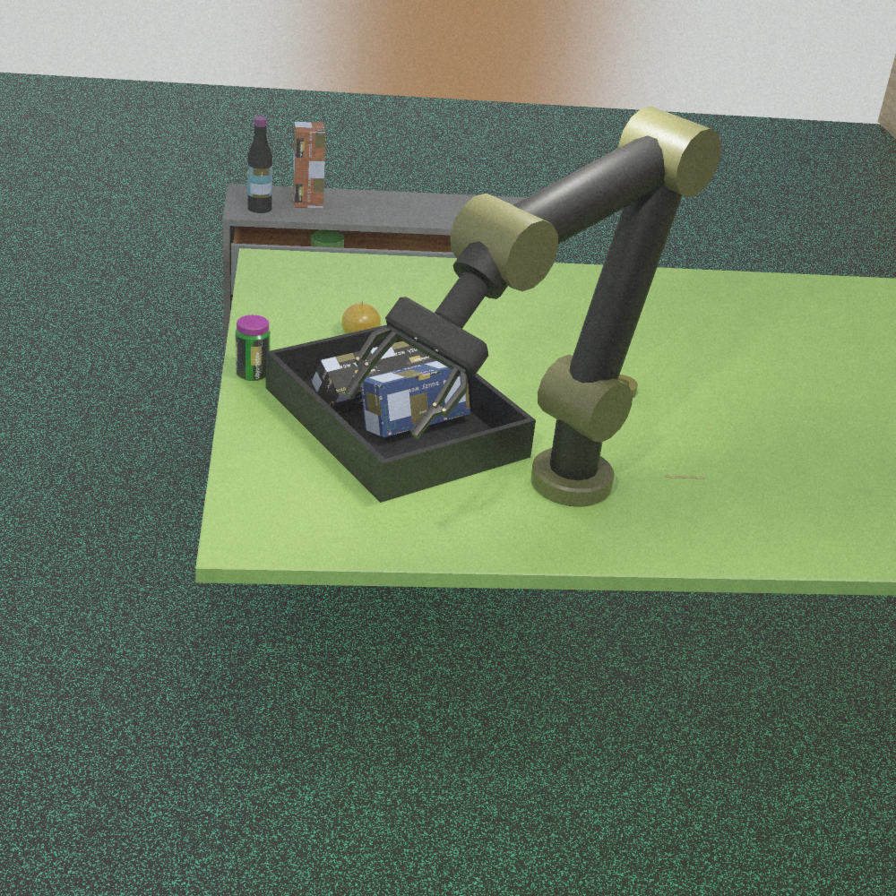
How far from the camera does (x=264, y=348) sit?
2.36 meters

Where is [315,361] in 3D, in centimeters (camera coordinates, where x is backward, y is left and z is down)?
(-239.4, 24.0, -15.7)

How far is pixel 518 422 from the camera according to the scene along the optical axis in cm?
220.1

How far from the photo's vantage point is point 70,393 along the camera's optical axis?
3931 mm

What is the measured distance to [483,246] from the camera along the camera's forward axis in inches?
70.86

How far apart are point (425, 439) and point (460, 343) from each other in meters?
0.51

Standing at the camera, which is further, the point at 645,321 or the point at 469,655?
the point at 469,655

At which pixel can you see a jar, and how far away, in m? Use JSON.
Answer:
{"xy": [252, 347], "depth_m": 2.347}

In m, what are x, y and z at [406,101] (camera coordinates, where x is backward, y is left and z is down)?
(-6.498, 0.205, -1.706)

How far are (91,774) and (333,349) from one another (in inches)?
40.70

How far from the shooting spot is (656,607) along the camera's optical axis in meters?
3.31

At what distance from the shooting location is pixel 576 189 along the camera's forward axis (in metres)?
1.85

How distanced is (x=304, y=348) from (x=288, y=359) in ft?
0.11

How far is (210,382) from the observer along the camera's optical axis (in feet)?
13.31

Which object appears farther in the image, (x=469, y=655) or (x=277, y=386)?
(x=469, y=655)

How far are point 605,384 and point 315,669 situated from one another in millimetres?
1266

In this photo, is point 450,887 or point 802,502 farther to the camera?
point 450,887

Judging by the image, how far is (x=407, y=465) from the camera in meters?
2.09
